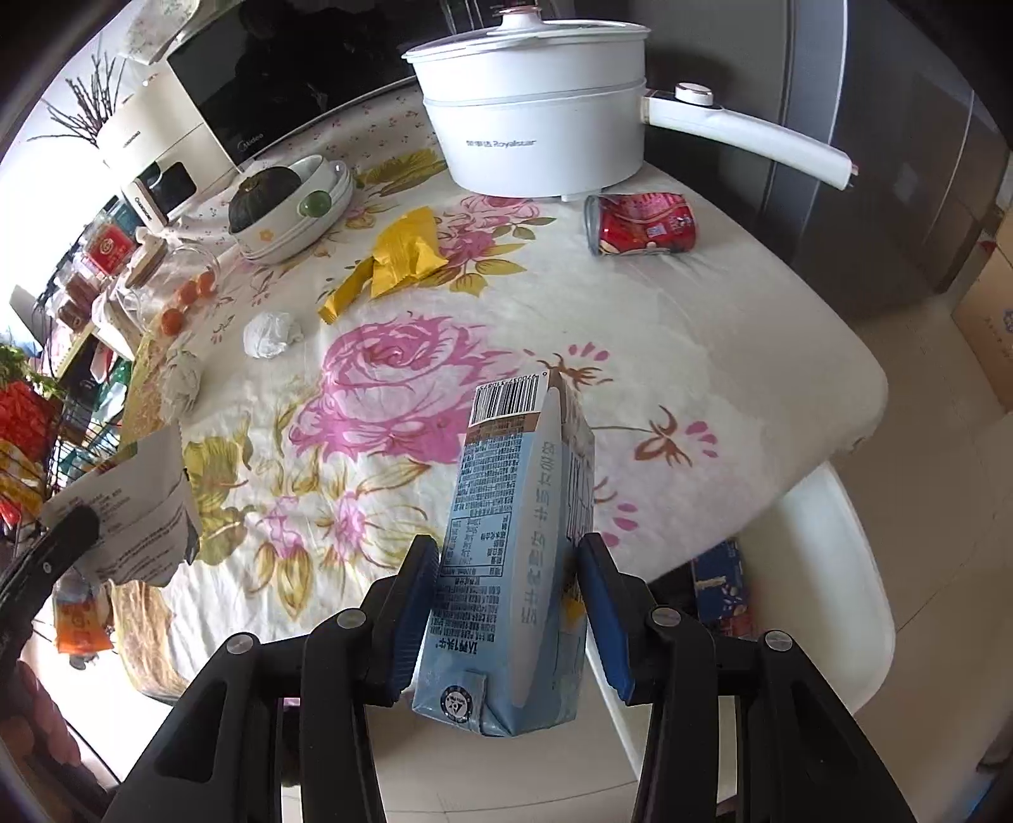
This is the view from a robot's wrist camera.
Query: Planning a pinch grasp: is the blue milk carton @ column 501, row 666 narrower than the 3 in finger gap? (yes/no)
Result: yes
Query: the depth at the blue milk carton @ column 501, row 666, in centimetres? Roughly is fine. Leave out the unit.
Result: 9
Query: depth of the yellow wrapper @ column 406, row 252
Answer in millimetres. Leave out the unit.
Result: 296
